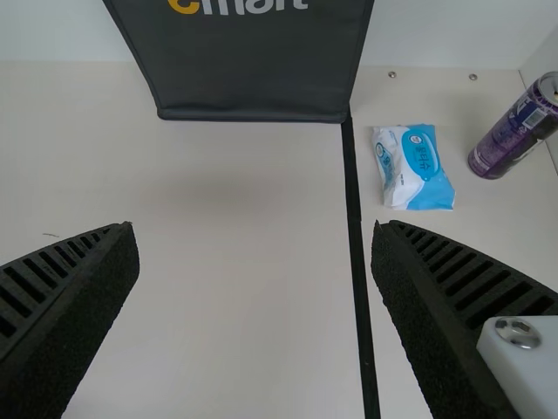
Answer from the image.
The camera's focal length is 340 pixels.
Question: Estimate the camera's range to pixel x=209, y=101.
Answer: 20.3 inches.

Question: Point to the wipes pack. (Use "not visible" if it's out of view.)
Answer: x=418, y=170

Question: Work out how far the black strip at x=355, y=218 is from the camera's viewpoint. (Use "not visible" if it's out of view.)
Answer: 18.6 inches.

Question: How much distance separates the camera from pixel x=542, y=266?
Answer: 17.6 inches.

